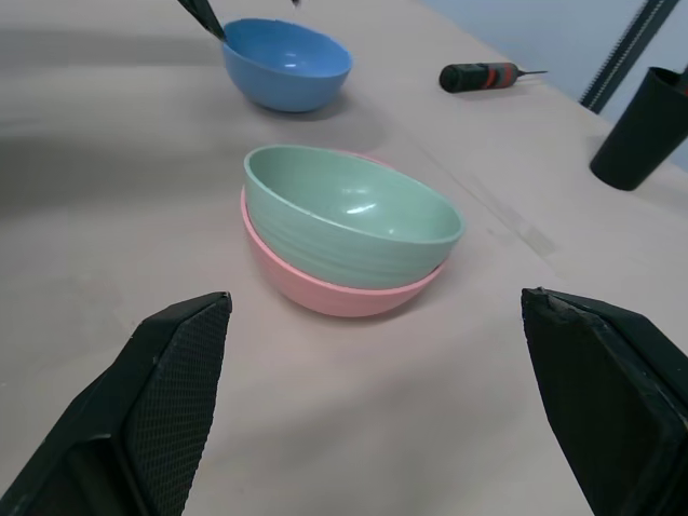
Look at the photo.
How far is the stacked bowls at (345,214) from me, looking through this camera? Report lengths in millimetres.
It's 319mm away.
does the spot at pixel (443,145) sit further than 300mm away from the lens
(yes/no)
yes
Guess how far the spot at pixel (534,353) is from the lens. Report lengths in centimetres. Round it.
I'd say 9cm.
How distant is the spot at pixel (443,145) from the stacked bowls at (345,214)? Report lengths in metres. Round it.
Best guess: 0.21m.
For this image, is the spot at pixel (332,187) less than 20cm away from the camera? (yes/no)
no
